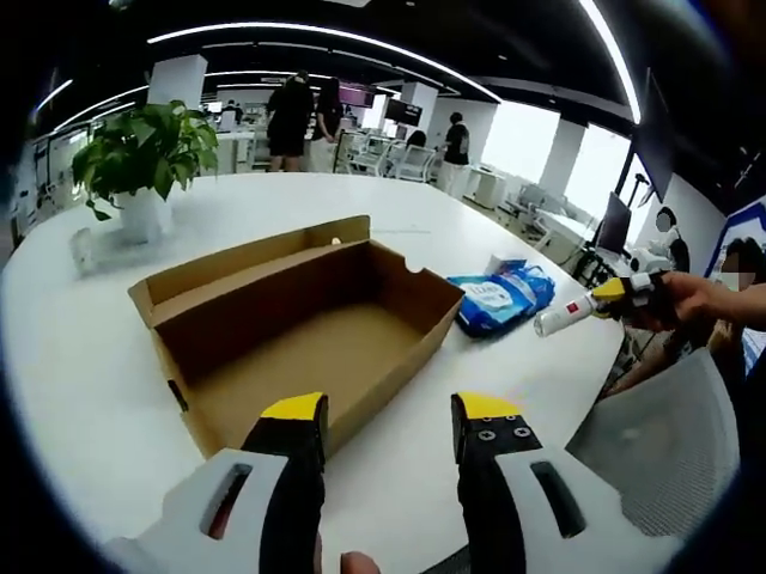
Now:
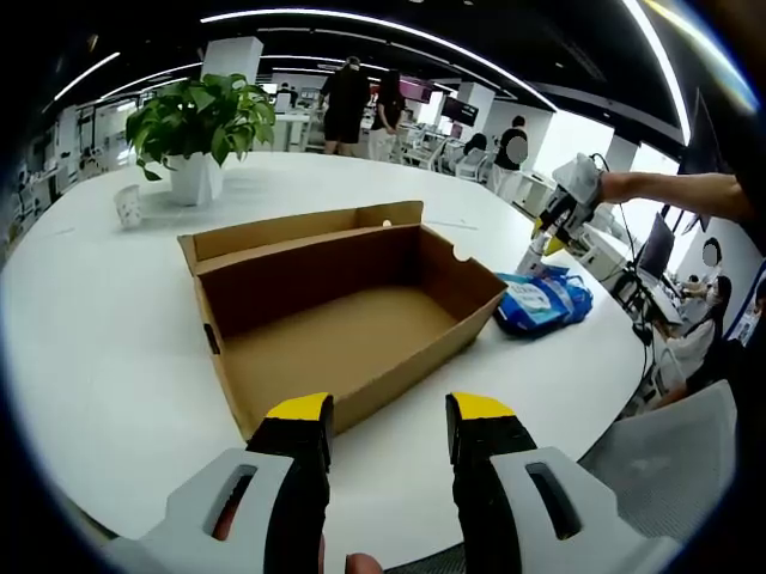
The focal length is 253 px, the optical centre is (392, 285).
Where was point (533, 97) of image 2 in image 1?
[476, 91]
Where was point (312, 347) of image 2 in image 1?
[279, 381]
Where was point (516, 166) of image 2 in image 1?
[466, 161]
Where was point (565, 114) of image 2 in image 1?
[510, 104]
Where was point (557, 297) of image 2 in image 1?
[518, 291]
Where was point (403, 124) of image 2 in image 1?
[348, 131]
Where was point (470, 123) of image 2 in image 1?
[415, 123]
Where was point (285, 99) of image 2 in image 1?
[230, 117]
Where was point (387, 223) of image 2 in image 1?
[336, 240]
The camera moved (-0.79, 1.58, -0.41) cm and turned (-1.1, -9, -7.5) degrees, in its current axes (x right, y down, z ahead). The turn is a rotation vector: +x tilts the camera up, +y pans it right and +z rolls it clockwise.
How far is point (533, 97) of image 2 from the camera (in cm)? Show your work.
In image 1: (476, 91)
Lens distortion: too large to triangulate
Depth by eye ~ 399.2 cm
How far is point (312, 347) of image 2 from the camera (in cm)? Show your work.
In image 1: (279, 381)
Lens distortion: too large to triangulate
Depth by eye ~ 25.3 cm
